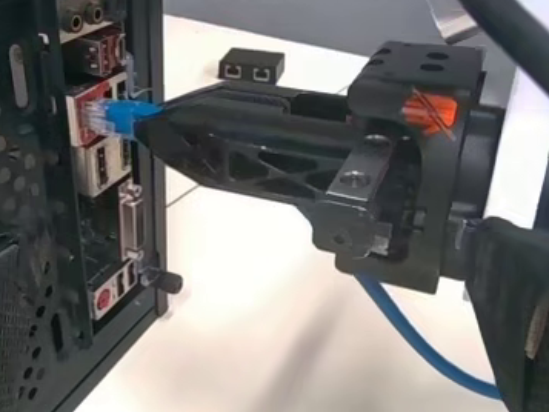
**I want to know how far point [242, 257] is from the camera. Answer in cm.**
That's 34.2 centimeters.

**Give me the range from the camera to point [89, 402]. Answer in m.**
Maybe 0.250 meters.

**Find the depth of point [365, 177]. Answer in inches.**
That's 5.2 inches.

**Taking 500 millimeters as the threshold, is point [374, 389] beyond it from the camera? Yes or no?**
No

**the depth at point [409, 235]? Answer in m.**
Its depth is about 0.153 meters.

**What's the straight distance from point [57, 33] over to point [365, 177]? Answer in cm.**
I get 10.5 centimeters.

